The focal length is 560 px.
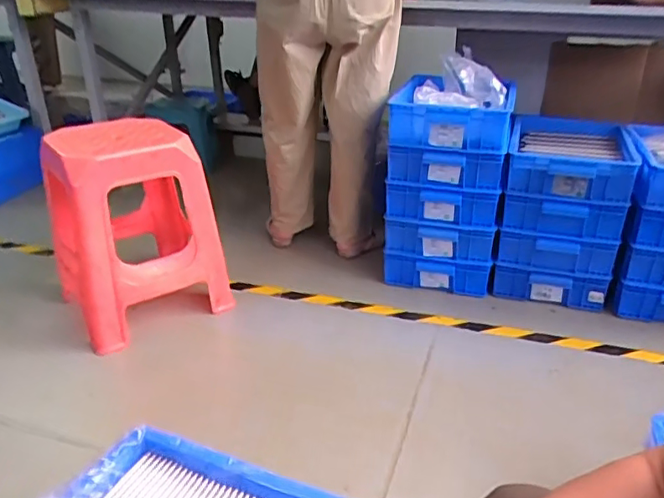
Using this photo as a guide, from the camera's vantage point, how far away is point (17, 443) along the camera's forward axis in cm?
107.7

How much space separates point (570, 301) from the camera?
145.9 centimetres

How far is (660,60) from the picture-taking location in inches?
83.91

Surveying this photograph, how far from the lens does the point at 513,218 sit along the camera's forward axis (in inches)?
54.74

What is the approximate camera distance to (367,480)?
1070 millimetres

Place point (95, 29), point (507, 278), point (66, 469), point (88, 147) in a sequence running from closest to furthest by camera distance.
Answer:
point (66, 469) → point (88, 147) → point (507, 278) → point (95, 29)

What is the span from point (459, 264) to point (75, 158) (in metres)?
0.93

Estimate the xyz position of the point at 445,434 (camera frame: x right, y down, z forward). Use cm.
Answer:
(22.3, 36.5, 109.5)

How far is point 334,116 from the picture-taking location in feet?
4.78

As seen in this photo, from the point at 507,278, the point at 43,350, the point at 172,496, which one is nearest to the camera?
the point at 172,496

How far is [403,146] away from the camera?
53.37 inches

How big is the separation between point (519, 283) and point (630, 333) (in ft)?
0.97

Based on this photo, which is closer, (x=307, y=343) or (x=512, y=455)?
(x=512, y=455)

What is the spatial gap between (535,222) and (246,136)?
4.080 ft

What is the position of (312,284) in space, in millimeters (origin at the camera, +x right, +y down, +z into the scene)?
(-53, 99, 1568)

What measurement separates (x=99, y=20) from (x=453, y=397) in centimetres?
200.3

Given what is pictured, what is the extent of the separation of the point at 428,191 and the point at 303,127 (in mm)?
360

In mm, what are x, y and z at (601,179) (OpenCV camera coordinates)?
(639, -164, 1299)

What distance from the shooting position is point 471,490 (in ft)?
3.35

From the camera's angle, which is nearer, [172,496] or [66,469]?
[172,496]

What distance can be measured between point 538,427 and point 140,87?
6.221 ft

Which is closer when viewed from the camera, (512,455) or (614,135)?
(512,455)

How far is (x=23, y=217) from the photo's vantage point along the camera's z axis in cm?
188.5
